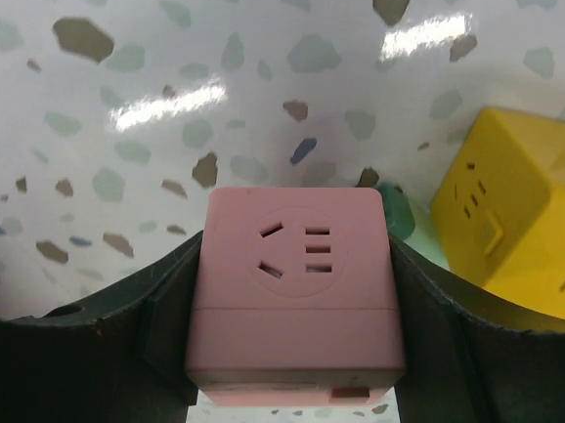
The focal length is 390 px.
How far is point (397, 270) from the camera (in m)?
0.116
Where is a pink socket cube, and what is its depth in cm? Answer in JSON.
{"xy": [295, 320], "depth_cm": 10.5}
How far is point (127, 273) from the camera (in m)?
0.225
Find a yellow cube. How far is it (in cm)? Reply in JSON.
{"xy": [519, 203], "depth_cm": 12.5}
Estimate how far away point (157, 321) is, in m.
0.085
